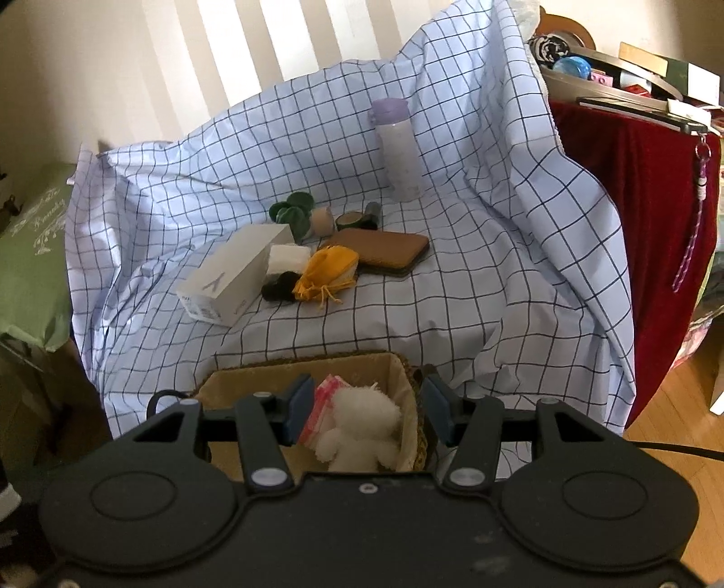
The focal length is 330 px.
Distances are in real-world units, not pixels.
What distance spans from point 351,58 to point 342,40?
1.81 inches

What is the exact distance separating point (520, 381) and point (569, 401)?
2.80 inches

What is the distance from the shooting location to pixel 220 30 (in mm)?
490

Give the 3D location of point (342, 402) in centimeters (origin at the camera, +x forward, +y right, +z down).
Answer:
(29.2, -2.5, 9.4)

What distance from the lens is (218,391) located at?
35.2 centimetres

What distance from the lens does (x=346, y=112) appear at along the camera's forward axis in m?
0.577

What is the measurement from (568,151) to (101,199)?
0.813 metres

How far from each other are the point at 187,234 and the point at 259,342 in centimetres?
42.9

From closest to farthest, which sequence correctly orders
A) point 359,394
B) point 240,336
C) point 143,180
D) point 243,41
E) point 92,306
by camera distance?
point 359,394 < point 240,336 < point 92,306 < point 243,41 < point 143,180

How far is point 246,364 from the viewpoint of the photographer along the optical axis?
0.366 m

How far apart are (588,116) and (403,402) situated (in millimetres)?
345

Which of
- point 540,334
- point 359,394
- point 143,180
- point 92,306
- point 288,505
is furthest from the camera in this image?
point 143,180

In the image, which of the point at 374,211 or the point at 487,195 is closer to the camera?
the point at 487,195

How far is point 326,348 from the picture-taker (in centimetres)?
36.2

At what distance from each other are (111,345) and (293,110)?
548 mm

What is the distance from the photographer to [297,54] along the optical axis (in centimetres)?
55.5

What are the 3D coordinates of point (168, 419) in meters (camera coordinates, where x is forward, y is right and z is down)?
(0.072, -0.053, 0.032)

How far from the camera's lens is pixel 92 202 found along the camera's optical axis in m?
0.507

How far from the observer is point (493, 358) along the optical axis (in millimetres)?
333

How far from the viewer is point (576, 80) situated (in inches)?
12.85

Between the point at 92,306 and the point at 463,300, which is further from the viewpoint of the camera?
the point at 92,306

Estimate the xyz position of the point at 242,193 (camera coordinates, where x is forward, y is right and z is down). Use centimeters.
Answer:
(62.2, -25.7, -20.7)

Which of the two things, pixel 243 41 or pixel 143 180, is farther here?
pixel 143 180
